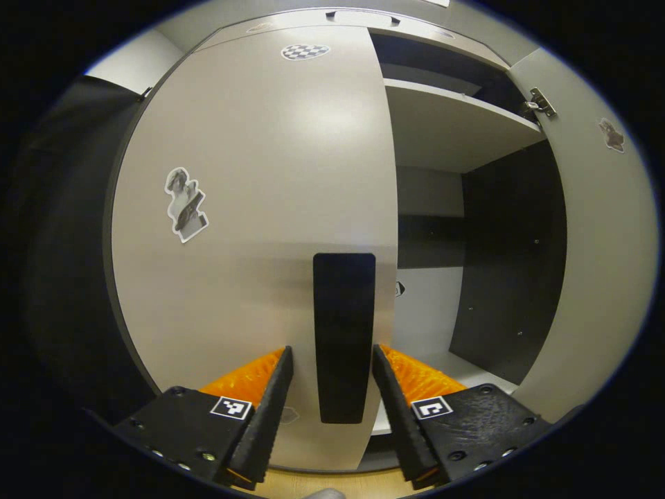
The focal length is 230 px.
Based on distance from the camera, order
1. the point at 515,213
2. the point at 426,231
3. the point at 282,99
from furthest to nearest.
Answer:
the point at 426,231 > the point at 515,213 > the point at 282,99

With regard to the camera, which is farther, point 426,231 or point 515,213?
point 426,231

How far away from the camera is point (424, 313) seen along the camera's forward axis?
39.6 centimetres

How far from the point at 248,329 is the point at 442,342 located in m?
0.438

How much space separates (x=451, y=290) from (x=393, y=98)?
39.0 cm

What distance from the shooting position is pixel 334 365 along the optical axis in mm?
115

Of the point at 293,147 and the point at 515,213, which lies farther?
the point at 515,213

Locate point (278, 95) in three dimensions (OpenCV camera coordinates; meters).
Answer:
(-0.039, -0.126, 0.119)

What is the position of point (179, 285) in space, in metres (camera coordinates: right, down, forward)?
(-0.104, 0.027, 0.123)

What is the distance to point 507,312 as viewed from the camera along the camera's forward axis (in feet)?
0.791

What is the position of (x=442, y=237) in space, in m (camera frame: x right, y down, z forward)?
(0.208, -0.027, 0.380)

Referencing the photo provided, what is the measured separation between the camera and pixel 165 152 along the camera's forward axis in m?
0.115

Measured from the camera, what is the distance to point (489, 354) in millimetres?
264

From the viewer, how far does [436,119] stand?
0.188 meters

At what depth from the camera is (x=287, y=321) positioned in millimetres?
128

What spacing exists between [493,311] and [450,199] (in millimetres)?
246

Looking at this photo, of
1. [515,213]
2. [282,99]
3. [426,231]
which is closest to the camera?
[282,99]

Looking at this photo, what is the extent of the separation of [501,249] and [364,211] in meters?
0.278

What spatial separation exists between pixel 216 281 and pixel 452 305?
431 mm

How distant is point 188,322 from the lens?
0.125 meters

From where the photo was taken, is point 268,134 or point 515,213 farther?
point 515,213

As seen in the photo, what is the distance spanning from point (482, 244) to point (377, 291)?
0.303 m

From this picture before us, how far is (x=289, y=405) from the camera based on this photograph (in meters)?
0.133
